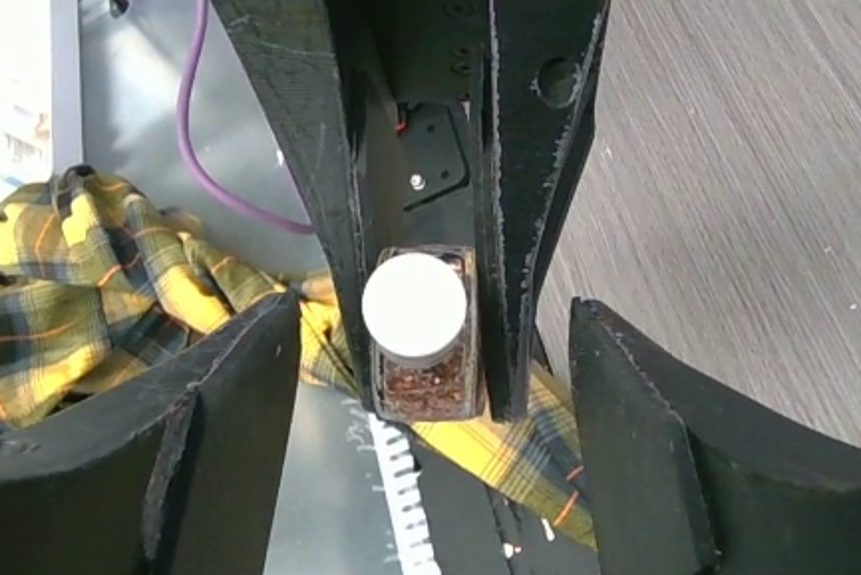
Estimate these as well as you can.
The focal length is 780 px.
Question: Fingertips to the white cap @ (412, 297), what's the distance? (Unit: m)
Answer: 0.034

